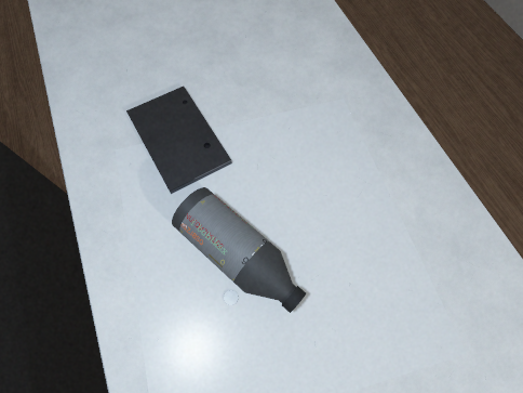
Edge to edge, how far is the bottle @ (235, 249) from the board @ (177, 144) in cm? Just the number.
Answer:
4.0
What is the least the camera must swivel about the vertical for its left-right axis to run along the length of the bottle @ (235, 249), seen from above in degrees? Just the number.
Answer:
41
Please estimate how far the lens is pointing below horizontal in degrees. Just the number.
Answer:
66
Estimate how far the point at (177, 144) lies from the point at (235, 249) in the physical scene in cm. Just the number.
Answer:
20.6
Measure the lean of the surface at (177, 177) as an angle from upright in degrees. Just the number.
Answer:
90
